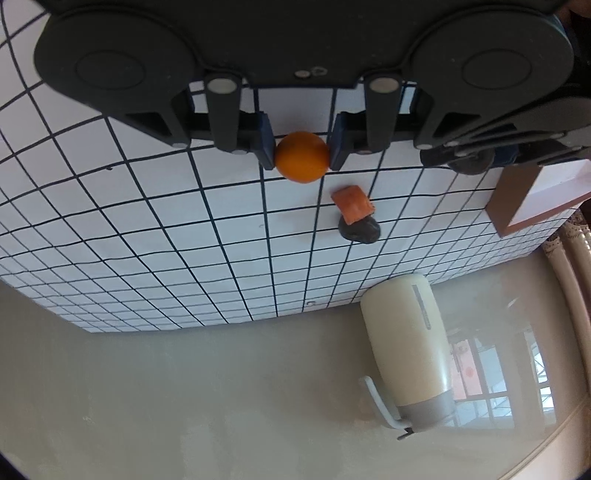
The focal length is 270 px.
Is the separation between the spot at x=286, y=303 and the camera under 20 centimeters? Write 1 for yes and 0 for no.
0
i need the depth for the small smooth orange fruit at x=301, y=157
Depth: 13.1 centimeters.
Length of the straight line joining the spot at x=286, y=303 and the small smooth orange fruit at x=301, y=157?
Roughly 34.6 centimeters in a straight line.
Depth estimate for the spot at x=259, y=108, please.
15.2 centimeters or so.
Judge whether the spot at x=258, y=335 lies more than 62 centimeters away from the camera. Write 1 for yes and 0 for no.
0
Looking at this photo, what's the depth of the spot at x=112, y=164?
I'd say 15.5 centimeters.
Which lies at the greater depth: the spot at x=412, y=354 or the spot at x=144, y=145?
I'd go with the spot at x=412, y=354.
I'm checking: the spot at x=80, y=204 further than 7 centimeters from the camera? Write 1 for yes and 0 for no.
1
